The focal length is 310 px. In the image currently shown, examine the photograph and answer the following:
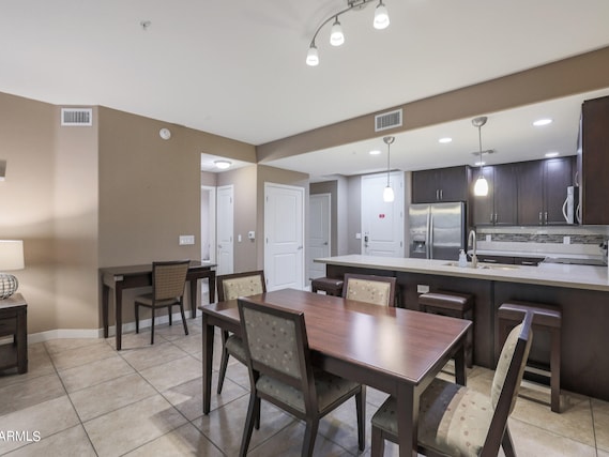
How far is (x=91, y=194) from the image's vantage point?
3617 mm

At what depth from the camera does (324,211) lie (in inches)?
284

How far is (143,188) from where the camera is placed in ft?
13.1

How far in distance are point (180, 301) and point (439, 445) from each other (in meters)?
3.18

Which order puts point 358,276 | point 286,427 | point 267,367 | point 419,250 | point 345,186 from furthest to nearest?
point 345,186 > point 419,250 > point 358,276 > point 286,427 > point 267,367

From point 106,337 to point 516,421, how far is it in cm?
410

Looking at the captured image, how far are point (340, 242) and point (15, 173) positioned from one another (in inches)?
212

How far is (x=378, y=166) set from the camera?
562 centimetres

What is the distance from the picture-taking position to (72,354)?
3168mm

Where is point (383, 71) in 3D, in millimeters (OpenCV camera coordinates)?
(709, -1409, 2732)

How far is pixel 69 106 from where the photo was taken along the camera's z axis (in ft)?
11.8

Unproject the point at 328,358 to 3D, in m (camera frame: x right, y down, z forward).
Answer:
(0.11, 0.62, 1.46)

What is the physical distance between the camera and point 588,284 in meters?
2.27

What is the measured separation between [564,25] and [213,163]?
4637 millimetres

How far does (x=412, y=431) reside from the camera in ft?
3.93

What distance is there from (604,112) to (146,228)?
487 centimetres

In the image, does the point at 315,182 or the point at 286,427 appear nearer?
the point at 286,427

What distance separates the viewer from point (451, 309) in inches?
110

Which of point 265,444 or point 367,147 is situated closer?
point 265,444

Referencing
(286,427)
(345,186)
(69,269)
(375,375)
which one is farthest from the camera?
(345,186)

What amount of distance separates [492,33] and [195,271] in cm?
381

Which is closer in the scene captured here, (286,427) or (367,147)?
(286,427)

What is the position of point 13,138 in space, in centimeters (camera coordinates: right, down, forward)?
(-316, -98, 333)
